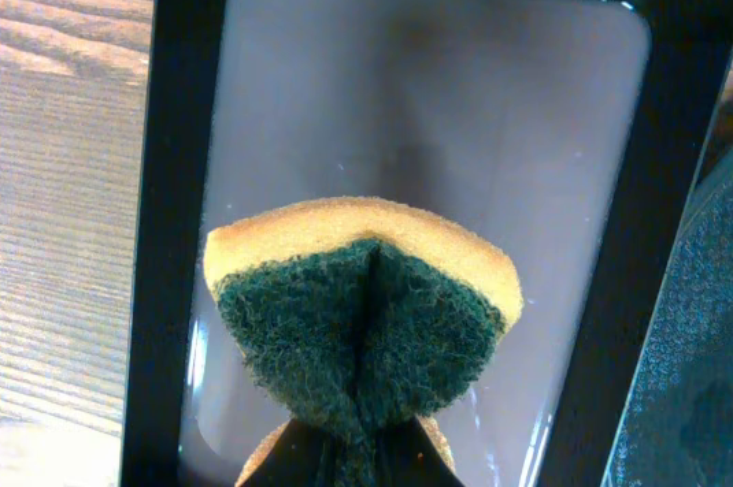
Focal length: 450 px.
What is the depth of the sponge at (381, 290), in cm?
7.9
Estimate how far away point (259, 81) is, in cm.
19.0
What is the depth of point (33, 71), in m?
0.203
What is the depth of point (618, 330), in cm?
16.6
